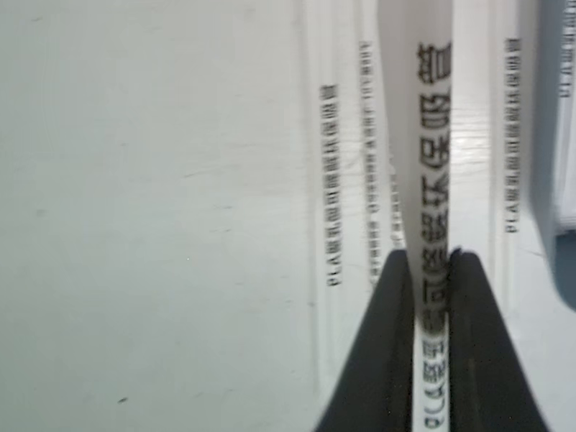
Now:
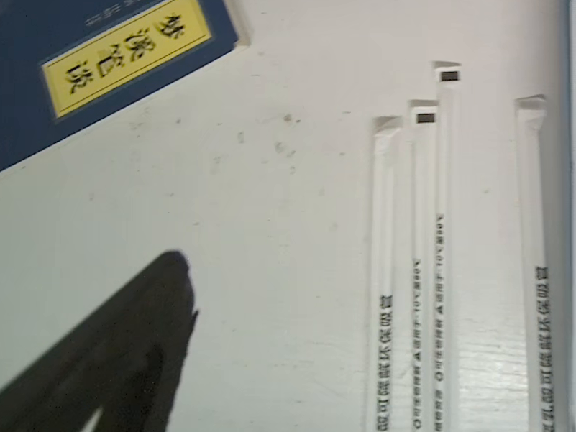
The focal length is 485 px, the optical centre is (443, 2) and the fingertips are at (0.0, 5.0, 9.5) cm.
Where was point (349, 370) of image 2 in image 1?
[287, 168]
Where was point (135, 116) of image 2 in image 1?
out of view
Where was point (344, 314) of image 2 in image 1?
[275, 111]
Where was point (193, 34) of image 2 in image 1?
out of view
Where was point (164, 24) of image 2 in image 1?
out of view
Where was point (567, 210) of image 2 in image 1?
out of view
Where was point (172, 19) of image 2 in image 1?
out of view
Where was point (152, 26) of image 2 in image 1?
out of view
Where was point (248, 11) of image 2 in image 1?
out of view
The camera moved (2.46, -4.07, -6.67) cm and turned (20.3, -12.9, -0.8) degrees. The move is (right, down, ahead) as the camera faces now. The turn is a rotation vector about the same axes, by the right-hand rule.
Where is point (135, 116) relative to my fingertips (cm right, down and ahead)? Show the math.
Match in image 1: out of view, so can't triangulate
Estimated depth ≈ 27.0 cm
Right of the camera ≈ -17.2 cm
Down from the camera ≈ 6.0 cm
From the fingertips = (right, down, depth) - fingertips = (-17.2, 6.0, 27.0) - (0.0, 5.0, 9.5) = (-17.2, 1.0, 17.5) cm
Would closing now pinch that exact spot? no
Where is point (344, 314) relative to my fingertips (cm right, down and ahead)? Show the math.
Match in image 1: (275, 111)
Lens distortion: small
Corrected for the turn = (275, 111) rotated by (-20.3, 12.9, 0.8) degrees = (372, 302)
Disparity in x = 372 - 344 = 28 px
Pixels from centre = 372 - 443 = -71 px
Depth = (focal length · move right - pixels from centre · move ahead) / disparity = (485 · 2.46 - (-71) · (-6.67)) / 28 = (1193.1 - 473.57) / 28 = 719.53 / 28 = 25.7 cm
Right of the camera ≈ -5.2 cm
Down from the camera ≈ 15.6 cm
From the fingertips = (right, down, depth) - fingertips = (-5.2, 15.6, 25.7) - (0.0, 5.0, 9.5) = (-5.2, 10.6, 16.2) cm
Would closing now pinch that exact spot? no
